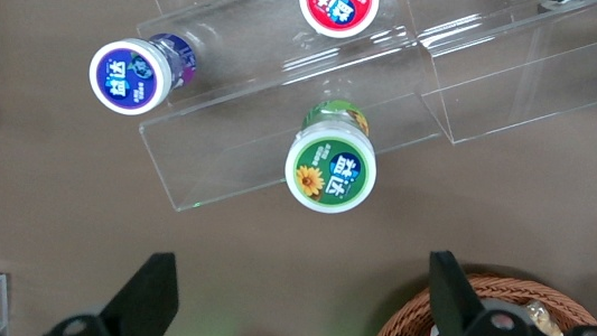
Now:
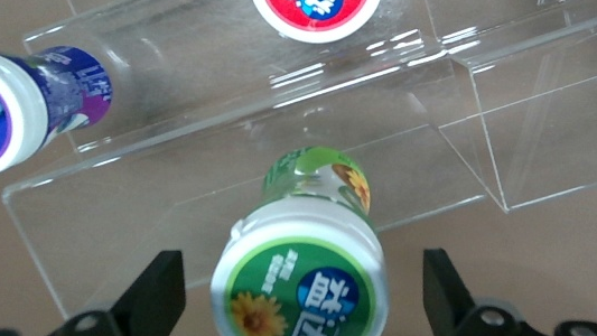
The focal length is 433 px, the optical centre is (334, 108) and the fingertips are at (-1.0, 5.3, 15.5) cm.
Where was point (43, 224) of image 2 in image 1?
[163, 146]
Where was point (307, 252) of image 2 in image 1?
[335, 145]
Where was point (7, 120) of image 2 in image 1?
[154, 80]
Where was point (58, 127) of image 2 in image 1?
[172, 86]
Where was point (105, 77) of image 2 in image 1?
[193, 55]
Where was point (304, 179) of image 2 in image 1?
[330, 115]
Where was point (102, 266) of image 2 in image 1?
[197, 173]
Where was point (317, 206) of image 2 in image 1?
[339, 124]
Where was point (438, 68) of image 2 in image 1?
[411, 53]
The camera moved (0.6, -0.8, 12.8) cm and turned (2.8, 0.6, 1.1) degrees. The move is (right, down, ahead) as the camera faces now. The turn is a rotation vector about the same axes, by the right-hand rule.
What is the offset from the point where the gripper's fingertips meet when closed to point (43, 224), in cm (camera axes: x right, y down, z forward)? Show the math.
Match in image 1: (163, 146)
Lens distortion: small
Without the rotation = (163, 146) rotated by (-2.8, -0.6, -1.1) degrees = (158, 171)
Parallax in x = 158 - 43 = 115 px
Pixels from centre = 158 - 334 = -176 px
Depth = (focal length · move right - pixels from centre · move ahead) / parallax = (433 · 0.6 - (-176) · 12.8) / 115 = (259.8 - (-2252.8)) / 115 = 2512.6 / 115 = 21.8 cm
Right of the camera ≈ -14.9 cm
Down from the camera ≈ 5.9 cm
From the fingertips = (right, down, depth) - fingertips = (-14.9, 5.9, 21.8) - (-1.0, 5.3, 15.5) = (-13.9, 0.6, 6.3) cm
Between the fingers? no
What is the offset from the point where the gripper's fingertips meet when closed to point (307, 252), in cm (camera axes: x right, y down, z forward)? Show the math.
Match in image 1: (335, 145)
Lens distortion: small
Without the rotation = (335, 145) rotated by (-2.8, -0.6, -1.1) degrees = (331, 166)
Parallax in y = 166 - 252 = -86 px
Pixels from centre = 166 - 108 = 58 px
Depth = (focal length · move down - pixels from centre · move ahead) / parallax = (433 · (-0.8) - 58 · 12.8) / (-86) = (-346.4 - 742.4) / (-86) = -1088.8 / (-86) = 12.7 cm
Right of the camera = (x - centre x) · depth / focal length = (307 - 334) · 12.7 / 433 = -0.8 cm
Down from the camera = (y - centre y) · depth / focal length = (252 - 108) · 12.7 / 433 = 4.2 cm
From the fingertips = (right, down, depth) - fingertips = (-0.8, 4.2, 12.7) - (-1.0, 5.3, 15.5) = (0.2, -1.1, -2.8) cm
Between the fingers? maybe
